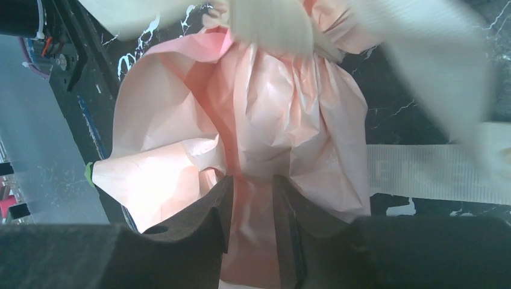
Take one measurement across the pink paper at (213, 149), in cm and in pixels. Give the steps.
True size ≈ 13.9 cm
Edge pixels: (114, 116), (369, 201)
Size in the image = √((369 − 114)² + (201 − 116)²) = 269 px
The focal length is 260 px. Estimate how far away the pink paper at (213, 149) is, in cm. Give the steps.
Depth = focal length × true size ÷ size in the image = 260 × 13.9 ÷ 269 = 13.4 cm
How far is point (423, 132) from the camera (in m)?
0.117
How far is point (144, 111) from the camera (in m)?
0.143
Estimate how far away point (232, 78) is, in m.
0.131
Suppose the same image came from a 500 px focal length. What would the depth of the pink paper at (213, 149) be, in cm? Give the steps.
Depth = focal length × true size ÷ size in the image = 500 × 13.9 ÷ 269 = 25.8 cm
